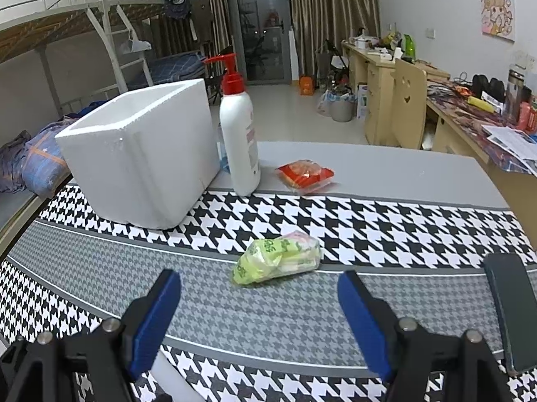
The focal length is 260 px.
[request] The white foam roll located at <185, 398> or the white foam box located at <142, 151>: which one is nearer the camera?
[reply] the white foam roll
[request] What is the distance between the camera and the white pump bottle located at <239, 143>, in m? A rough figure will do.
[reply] 0.32 m
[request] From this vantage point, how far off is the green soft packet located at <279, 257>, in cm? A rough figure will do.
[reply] 25 cm
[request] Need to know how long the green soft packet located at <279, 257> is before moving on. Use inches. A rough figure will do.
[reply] 4 in
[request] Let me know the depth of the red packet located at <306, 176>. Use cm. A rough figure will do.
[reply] 36 cm
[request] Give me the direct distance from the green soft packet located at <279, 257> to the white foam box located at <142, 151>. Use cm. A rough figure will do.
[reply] 18 cm
